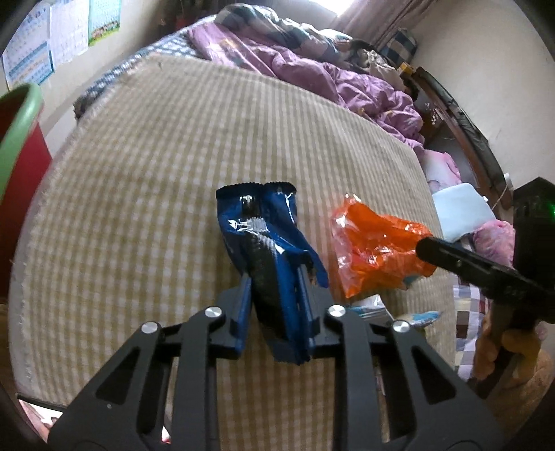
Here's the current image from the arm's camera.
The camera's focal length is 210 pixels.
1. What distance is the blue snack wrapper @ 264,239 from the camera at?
approx. 4.8 in
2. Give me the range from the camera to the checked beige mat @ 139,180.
approx. 5.5 in
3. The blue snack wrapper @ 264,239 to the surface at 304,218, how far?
approx. 2.7 in
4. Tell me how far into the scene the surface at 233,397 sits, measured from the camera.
approx. 4.0 in
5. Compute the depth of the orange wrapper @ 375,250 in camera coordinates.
approx. 6.2 in
